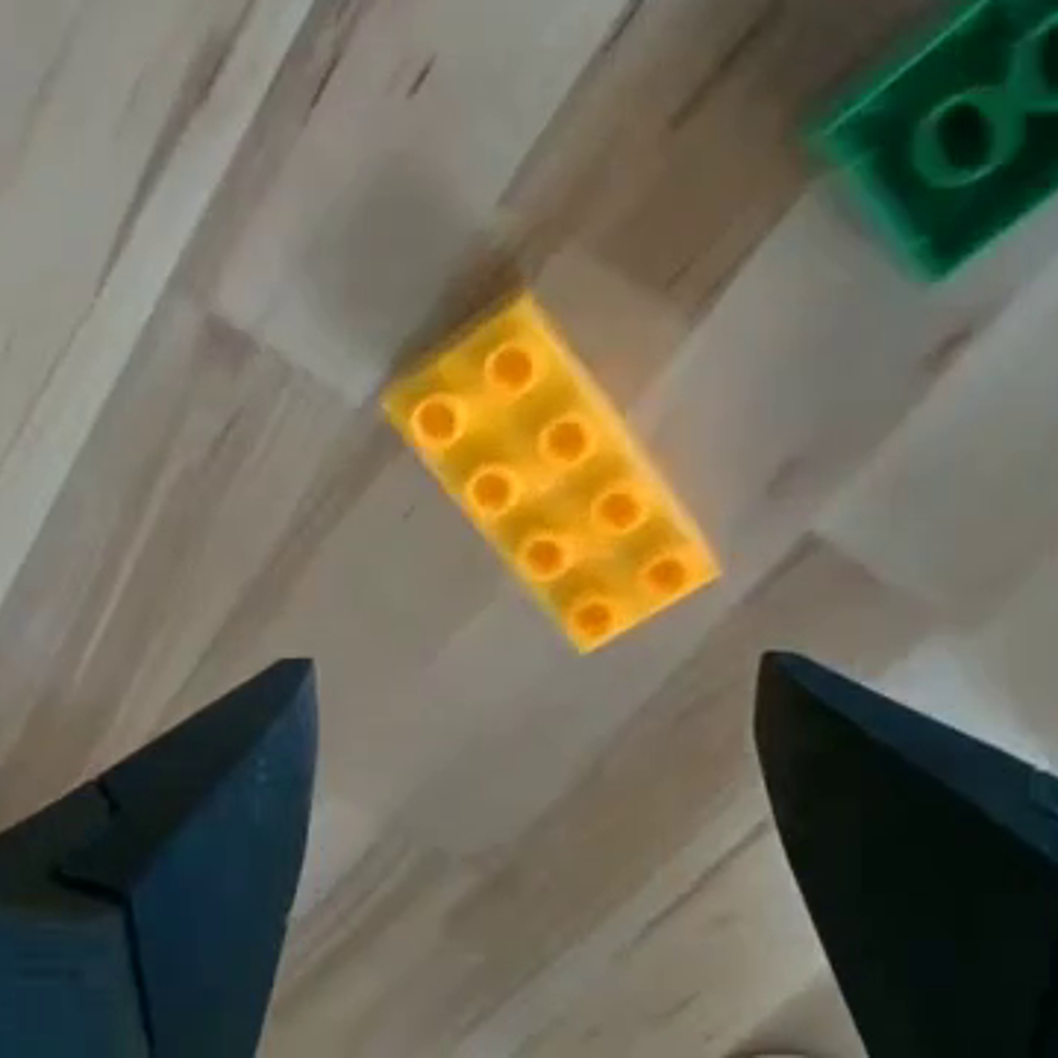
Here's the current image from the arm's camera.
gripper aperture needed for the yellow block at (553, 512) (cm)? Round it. 3 cm
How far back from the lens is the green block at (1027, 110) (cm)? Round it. 15 cm
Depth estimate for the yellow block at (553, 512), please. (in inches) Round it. 7 in
